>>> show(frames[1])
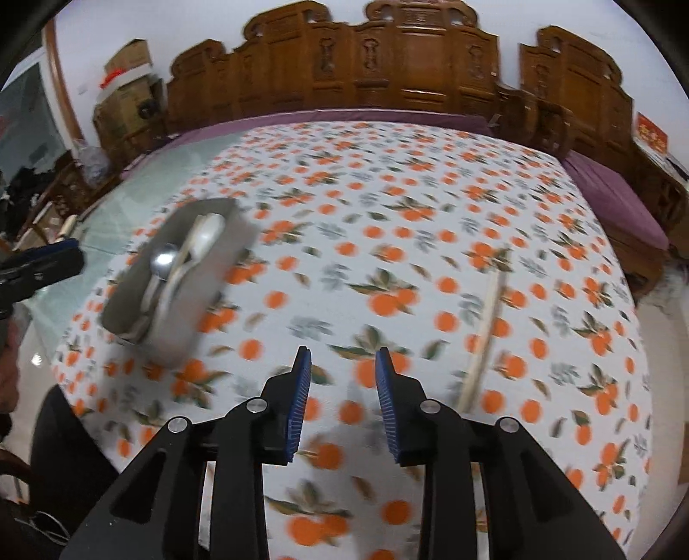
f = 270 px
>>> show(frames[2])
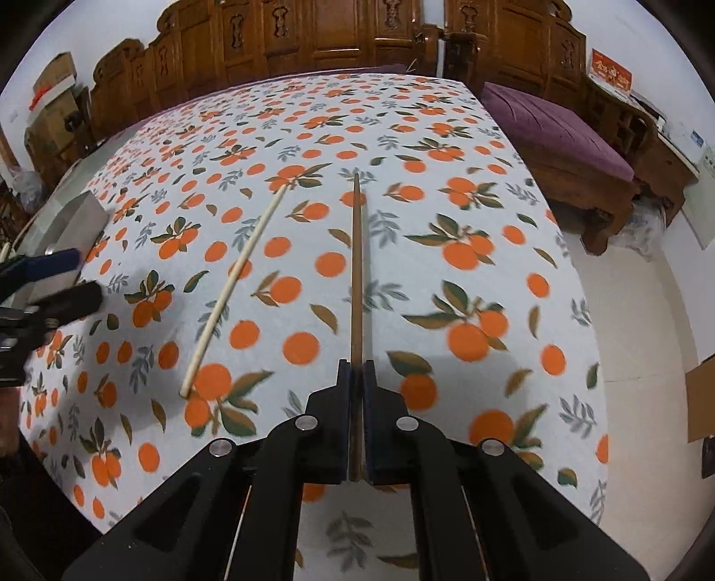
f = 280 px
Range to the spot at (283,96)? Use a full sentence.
The camera depth at the spot at (283,96) is 39.6 centimeters.
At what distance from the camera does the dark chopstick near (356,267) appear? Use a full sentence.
The distance from the camera to the dark chopstick near (356,267) is 17.3 centimeters.
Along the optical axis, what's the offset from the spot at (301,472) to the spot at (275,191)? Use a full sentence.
The depth of the spot at (275,191) exceeds that of the spot at (301,472) by 16.6 centimeters.
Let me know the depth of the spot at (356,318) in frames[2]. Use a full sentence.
Measured from the camera, the spot at (356,318) in frames[2] is 15.4 centimeters away.
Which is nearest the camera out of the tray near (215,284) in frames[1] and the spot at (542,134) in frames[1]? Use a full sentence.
Looking at the tray near (215,284) in frames[1] and the spot at (542,134) in frames[1], what sits nearer the lens is the tray near (215,284) in frames[1].
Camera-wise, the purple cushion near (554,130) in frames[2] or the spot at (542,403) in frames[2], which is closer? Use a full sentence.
Of the purple cushion near (554,130) in frames[2] and the spot at (542,403) in frames[2], the one in front from the camera's view is the spot at (542,403) in frames[2].
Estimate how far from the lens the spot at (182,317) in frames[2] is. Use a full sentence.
Looking through the camera, the spot at (182,317) in frames[2] is about 17.2 centimeters away.
